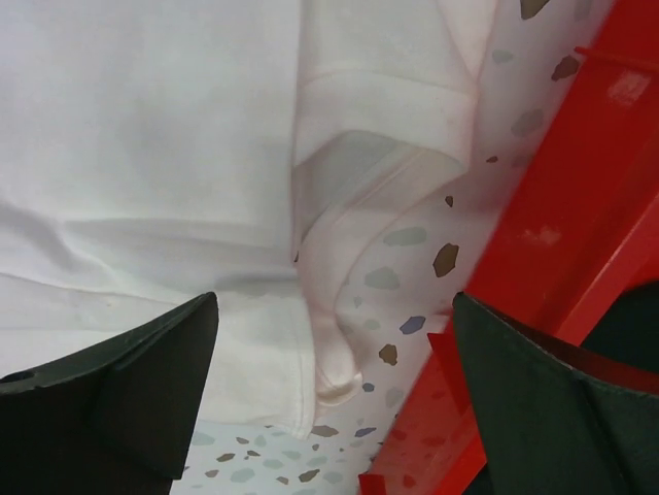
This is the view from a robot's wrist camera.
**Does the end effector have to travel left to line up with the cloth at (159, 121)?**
yes

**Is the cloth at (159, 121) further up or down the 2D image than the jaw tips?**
up

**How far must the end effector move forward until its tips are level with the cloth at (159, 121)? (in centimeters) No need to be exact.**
5 cm

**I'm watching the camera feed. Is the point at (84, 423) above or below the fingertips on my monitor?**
below

